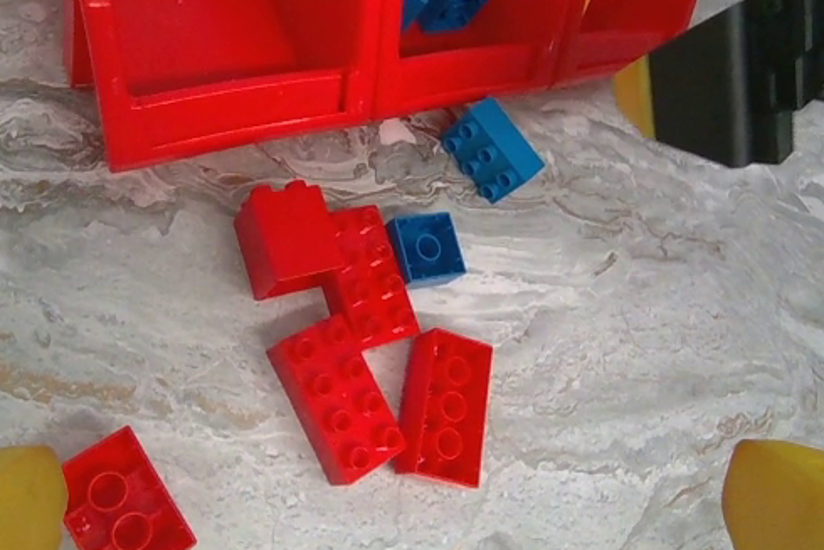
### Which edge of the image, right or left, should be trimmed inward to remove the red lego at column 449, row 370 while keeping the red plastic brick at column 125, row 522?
right

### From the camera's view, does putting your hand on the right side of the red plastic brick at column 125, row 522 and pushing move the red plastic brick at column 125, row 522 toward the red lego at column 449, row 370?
no

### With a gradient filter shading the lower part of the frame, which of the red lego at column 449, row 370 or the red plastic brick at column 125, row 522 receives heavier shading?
the red plastic brick

